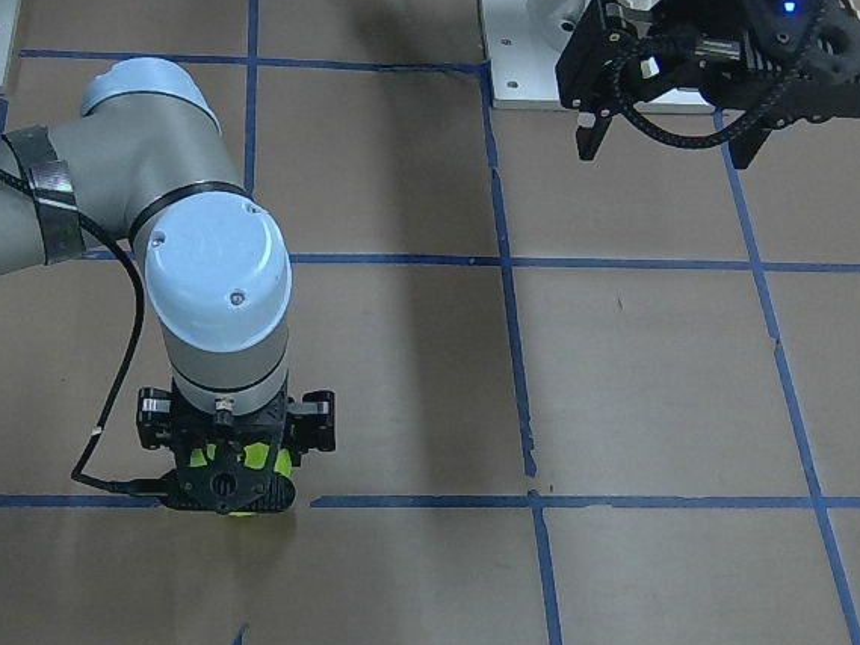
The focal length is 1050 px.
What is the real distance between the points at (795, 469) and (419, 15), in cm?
60.0
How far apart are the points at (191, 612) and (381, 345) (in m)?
0.285
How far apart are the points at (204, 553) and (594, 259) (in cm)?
45.4
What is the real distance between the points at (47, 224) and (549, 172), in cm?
59.1
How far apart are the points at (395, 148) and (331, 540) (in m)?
0.409
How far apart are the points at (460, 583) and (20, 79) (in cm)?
66.0
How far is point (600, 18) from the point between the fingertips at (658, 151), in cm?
11.8
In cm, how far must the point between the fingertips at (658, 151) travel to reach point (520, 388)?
33.5
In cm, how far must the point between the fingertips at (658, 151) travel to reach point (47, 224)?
35.6
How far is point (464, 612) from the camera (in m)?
0.816
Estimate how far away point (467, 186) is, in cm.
102.6
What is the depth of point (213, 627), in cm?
80.1
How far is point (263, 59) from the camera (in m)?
1.094
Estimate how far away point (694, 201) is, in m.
1.034
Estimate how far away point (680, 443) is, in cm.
89.9
